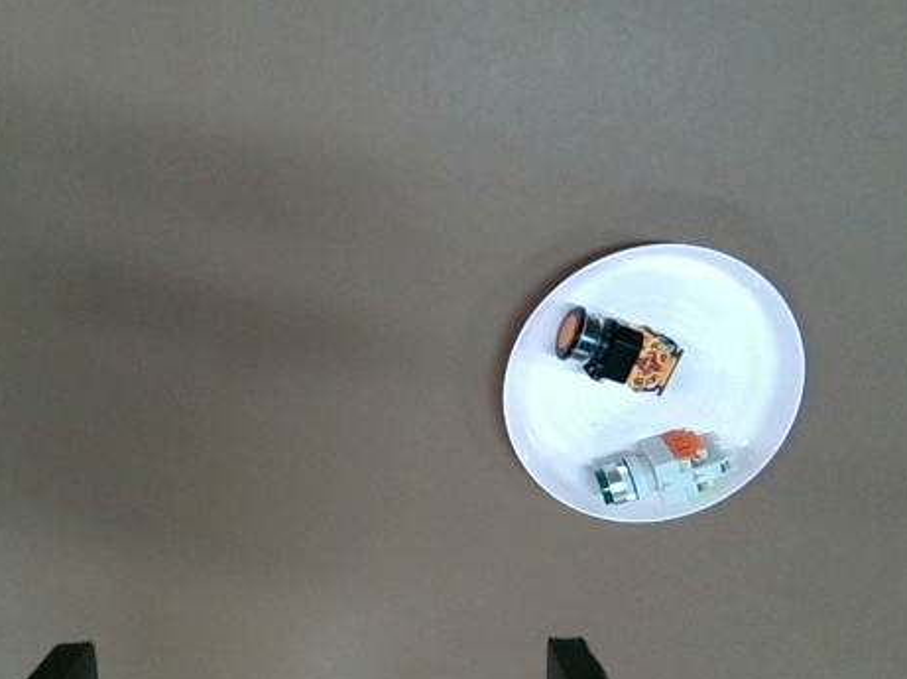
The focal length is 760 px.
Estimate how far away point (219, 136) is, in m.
0.445
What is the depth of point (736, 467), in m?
0.488
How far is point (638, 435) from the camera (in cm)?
49.5
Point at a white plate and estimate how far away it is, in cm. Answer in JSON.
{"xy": [736, 384], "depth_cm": 48.0}
